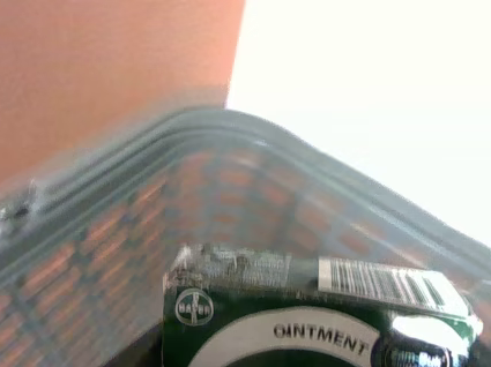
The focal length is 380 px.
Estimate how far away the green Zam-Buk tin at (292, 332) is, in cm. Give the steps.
Real size: about 5.9 cm
Edges: (163, 329), (474, 338)
Size in pixels = sqrt((474 - 163)^2 + (338 - 329)^2) = 311 px
Depth = focal length * real size / size in pixels = 380 * 5.9 / 311 = 7.2 cm
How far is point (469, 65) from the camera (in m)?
0.45
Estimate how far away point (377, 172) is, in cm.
59.2
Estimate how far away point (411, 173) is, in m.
0.56
